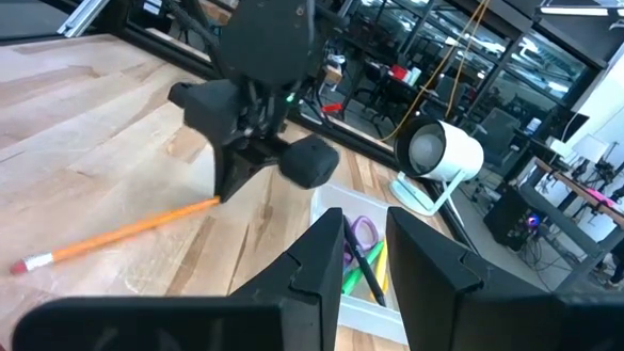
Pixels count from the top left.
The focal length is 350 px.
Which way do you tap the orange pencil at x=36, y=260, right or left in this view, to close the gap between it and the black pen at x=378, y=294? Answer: right
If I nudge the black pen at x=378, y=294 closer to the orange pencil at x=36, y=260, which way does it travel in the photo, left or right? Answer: left
